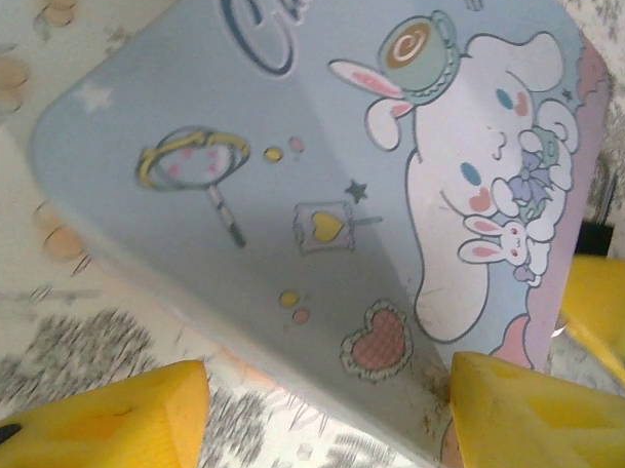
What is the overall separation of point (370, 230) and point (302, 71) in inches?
1.59

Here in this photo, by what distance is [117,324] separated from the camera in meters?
0.133

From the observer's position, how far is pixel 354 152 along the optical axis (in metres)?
0.095

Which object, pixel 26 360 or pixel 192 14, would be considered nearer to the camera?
pixel 192 14

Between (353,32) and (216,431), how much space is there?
0.133 m

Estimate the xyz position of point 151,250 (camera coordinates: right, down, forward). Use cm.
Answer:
(-2.9, 0.3, 7.3)

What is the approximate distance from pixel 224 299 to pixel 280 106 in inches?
1.72

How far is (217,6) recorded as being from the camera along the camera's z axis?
8.6 centimetres

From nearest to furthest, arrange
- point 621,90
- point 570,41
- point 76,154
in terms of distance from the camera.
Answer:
point 76,154 < point 570,41 < point 621,90

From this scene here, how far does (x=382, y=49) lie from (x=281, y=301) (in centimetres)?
7.1

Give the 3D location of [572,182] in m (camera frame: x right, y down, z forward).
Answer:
(0.086, -0.017, 0.129)

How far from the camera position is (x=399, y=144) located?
0.102 metres

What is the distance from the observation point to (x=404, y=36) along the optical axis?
0.358ft

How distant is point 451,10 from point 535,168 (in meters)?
0.055

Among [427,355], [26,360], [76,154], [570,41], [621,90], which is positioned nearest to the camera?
[76,154]

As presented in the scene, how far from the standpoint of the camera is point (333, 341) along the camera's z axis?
0.083 m

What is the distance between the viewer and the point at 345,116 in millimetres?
96

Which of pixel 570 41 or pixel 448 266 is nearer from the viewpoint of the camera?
pixel 448 266

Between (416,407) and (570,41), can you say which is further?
(570,41)

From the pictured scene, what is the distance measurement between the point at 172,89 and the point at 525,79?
0.113 metres

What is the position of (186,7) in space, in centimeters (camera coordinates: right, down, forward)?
(-2.7, -4.8, 8.3)

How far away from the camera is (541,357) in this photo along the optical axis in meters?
0.108

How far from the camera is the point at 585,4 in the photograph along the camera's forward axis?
0.329 meters
